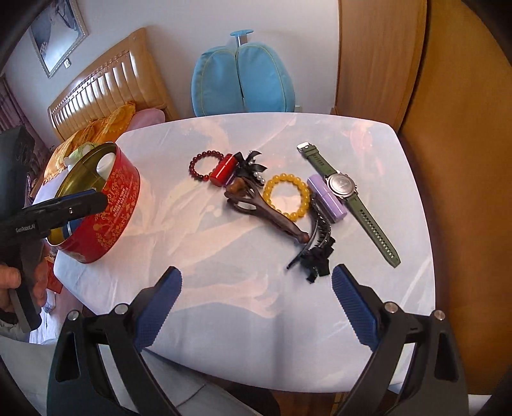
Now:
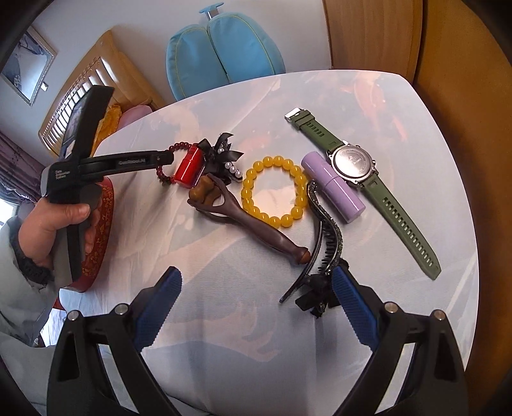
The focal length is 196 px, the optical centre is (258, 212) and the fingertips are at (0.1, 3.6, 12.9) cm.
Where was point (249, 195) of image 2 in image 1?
[268, 197]
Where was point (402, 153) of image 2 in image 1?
[379, 184]
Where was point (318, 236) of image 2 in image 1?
[314, 229]
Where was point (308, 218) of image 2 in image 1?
[307, 216]
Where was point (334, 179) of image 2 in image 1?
[328, 193]
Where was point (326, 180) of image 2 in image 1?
[323, 193]
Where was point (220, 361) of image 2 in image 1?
[232, 320]
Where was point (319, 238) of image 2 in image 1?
[316, 228]
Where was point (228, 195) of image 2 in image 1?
[257, 193]
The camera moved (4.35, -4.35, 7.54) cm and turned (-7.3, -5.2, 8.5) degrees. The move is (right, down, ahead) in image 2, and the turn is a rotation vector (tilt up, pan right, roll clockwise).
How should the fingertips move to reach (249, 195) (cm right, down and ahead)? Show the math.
Same point in image 1: (268, 197)
Lens distortion: small
Without the rotation = (268, 197) rotated by (7.3, 5.2, -8.5) degrees = (282, 169)
Parallax in x = 282 - 249 = 33 px
Pixels from centre = 282 - 258 = 24 px
Depth = (focal length · move right - pixels from centre · move ahead) / parallax = (196 · 4.35 - 24 · 7.54) / 33 = (852.6 - 180.96) / 33 = 671.64 / 33 = 20.4 cm
Right of the camera = (x - centre x) · depth / focal length = (249 - 258) · 20.4 / 196 = -0.9 cm
Down from the camera = (y - centre y) · depth / focal length = (195 - 212) · 20.4 / 196 = -1.8 cm
Offset = (right, down, depth) - fingertips = (-0.9, -1.8, 20.4) - (0.1, 3.6, 12.9) = (-1.0, -5.4, 7.5) cm
Between the fingers? no
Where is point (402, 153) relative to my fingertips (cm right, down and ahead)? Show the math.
Same point in image 1: (379, 184)
Lens distortion: too large to triangulate
Depth ≈ 17.1 cm
Right of the camera ≈ 16.4 cm
Down from the camera ≈ -6.8 cm
Offset = (right, down, depth) - fingertips = (16.4, -6.8, 17.1) - (0.1, 3.6, 12.9) = (16.3, -10.4, 4.2) cm
Between the fingers? no
